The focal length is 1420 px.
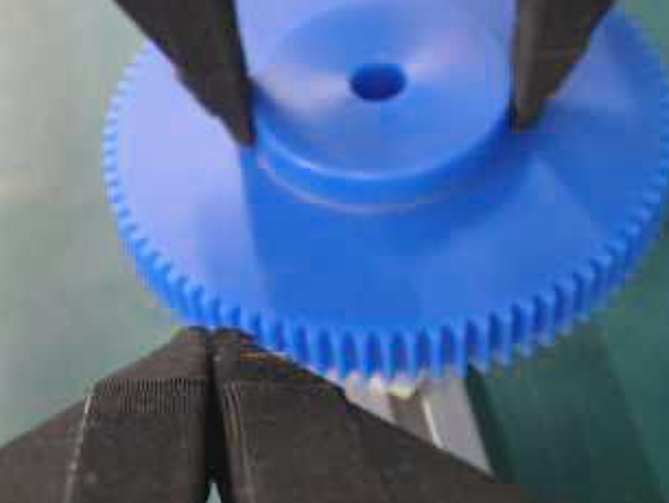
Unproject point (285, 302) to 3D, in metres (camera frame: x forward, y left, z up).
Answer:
(0.240, 0.008, -0.009)

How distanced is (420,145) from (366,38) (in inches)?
1.22

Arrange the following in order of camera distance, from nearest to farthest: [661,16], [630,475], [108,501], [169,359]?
1. [108,501]
2. [169,359]
3. [630,475]
4. [661,16]

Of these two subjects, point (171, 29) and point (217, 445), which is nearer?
point (217, 445)

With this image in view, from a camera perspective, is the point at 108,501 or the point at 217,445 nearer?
the point at 108,501

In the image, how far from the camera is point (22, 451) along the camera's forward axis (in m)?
0.11

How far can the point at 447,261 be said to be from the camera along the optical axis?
0.24 metres

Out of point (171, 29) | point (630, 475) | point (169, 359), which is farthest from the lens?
point (630, 475)

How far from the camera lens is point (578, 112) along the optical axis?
0.26m

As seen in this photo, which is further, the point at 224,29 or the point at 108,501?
the point at 224,29

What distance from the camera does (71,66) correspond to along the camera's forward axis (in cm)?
45.2

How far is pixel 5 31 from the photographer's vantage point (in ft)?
1.52

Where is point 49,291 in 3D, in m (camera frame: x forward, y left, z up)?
(0.395, 0.080, -0.011)

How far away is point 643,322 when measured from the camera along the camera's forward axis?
0.38 m

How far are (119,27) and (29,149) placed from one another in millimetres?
58

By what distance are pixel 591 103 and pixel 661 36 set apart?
0.654 ft

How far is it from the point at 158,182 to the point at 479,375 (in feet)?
0.46

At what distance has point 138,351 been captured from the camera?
382 mm

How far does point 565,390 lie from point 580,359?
0.42 inches

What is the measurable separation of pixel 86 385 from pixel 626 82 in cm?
17.4

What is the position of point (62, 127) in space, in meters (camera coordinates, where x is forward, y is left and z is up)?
(0.435, 0.084, 0.038)

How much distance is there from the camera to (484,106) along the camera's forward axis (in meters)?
0.25

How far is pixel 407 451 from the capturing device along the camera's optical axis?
114 mm
